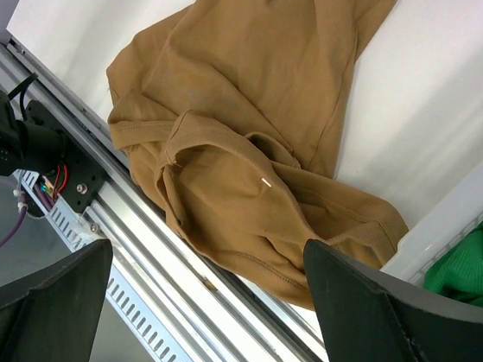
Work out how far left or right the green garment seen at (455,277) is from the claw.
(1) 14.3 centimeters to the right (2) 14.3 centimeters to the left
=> 1
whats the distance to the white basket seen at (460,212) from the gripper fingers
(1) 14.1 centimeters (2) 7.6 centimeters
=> 1
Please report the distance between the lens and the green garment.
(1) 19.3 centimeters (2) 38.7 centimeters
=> 1
